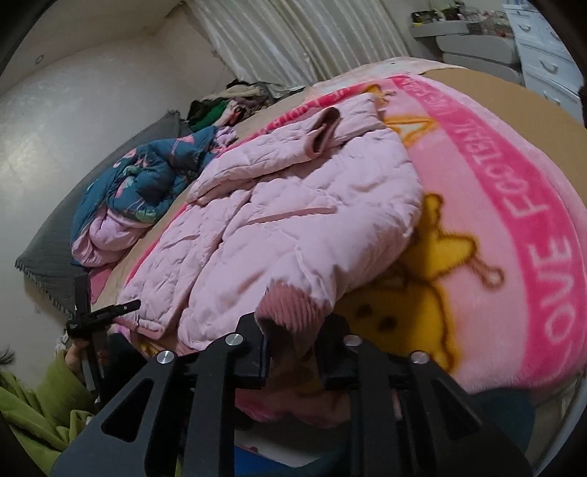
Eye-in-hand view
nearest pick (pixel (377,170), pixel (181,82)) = pixel (377,170)
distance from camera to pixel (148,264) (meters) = 0.420
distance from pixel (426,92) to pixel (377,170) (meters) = 0.404
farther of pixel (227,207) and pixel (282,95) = pixel (282,95)
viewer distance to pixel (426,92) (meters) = 0.390
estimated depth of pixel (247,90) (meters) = 2.155
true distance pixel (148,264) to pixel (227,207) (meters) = 0.227
